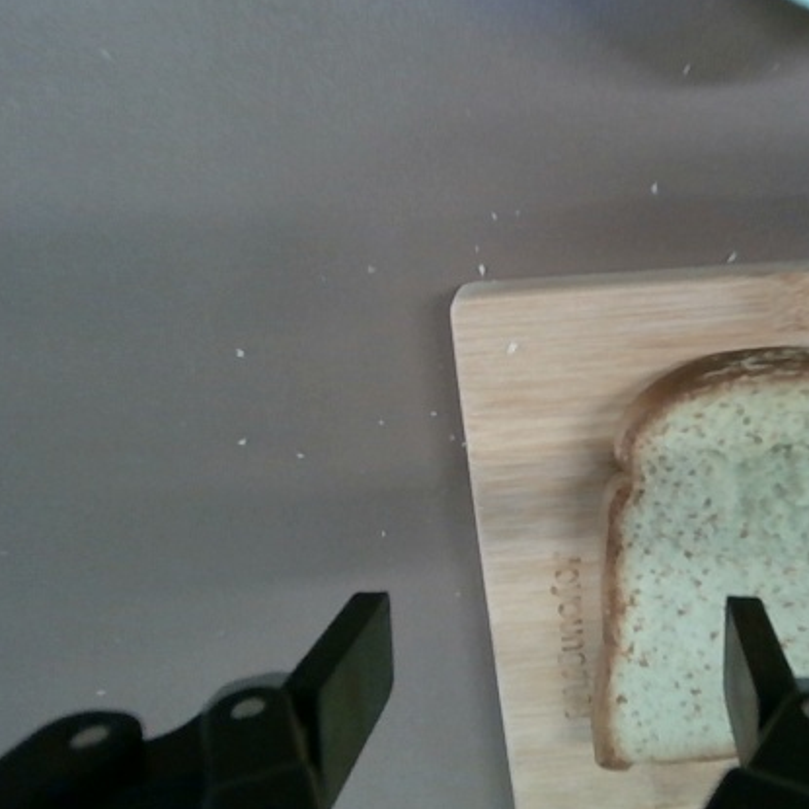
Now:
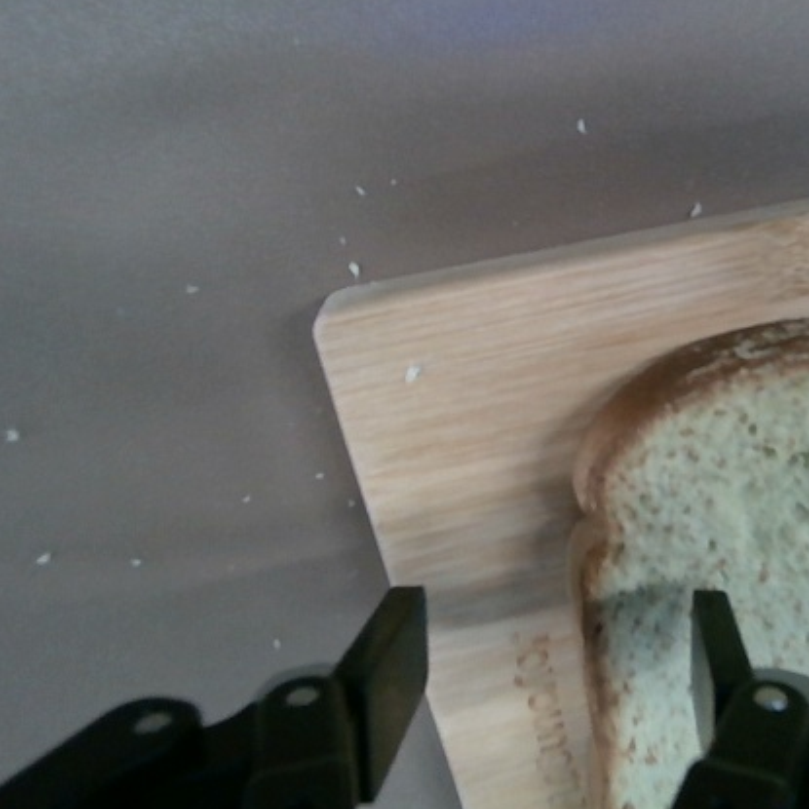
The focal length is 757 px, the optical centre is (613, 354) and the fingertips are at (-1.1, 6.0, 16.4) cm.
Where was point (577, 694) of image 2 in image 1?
[596, 609]
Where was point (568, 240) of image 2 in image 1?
[634, 268]
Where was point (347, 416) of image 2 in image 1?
[463, 371]
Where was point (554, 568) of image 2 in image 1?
[591, 506]
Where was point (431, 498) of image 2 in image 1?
[512, 439]
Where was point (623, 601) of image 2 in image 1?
[638, 533]
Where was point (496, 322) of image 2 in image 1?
[575, 320]
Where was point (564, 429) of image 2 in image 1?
[613, 403]
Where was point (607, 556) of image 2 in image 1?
[630, 497]
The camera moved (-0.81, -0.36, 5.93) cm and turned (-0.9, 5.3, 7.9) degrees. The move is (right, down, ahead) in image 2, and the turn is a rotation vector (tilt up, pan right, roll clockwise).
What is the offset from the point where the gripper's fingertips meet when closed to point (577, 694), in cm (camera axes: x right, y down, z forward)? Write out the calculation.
In image 1: (596, 609)
Lens distortion: small
With the camera's turn undone = (596, 609) rotated by (0.9, -5.3, -7.9) degrees = (561, 602)
Shift in y = 602 − 694 = -92 px
Pixels from centre = 602 − 354 = 248 px
Depth = (focal length × move down − pixels from centre × move ahead) / shift = (757 × (-0.36) − 248 × 5.93) / (-92) = (-272.52 − 1470.64) / (-92) = -1743.16 / (-92) = 18.9 cm
Right of the camera = (x − centre x) × depth / focal length = (577 − 613) × 18.9 / 757 = -0.9 cm
Down from the camera = (y − centre y) × depth / focal length = (694 − 354) × 18.9 / 757 = 8.5 cm
Offset = (right, down, depth) − fingertips = (-0.9, 8.5, 18.9) − (-1.1, 6.0, 16.4) = (0.2, 2.5, 2.5) cm
Would closing now pinch that exact spot? no
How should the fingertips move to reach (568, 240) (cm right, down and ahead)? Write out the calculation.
In image 1: (634, 268)
Lens distortion: small
With the camera's turn undone = (634, 268) rotated by (0.9, -5.3, -7.9) degrees = (551, 258)
Shift in y = 258 − 240 = 18 px
Pixels from centre = 258 − 354 = -96 px
Depth = (focal length × move down − pixels from centre × move ahead) / shift = (757 × (-0.36) − (-96) × 5.93) / 18 = (-272.52 − (-569.28)) / 18 = 296.76 / 18 = 16.5 cm
Right of the camera = (x − centre x) × depth / focal length = (568 − 613) × 16.5 / 757 = -1.0 cm
Down from the camera = (y − centre y) × depth / focal length = (240 − 354) × 16.5 / 757 = -2.5 cm
Offset = (right, down, depth) − fingertips = (-1.0, -2.5, 16.5) − (-1.1, 6.0, 16.4) = (0.1, -8.5, 0.1) cm
Would closing now pinch that exact spot? no
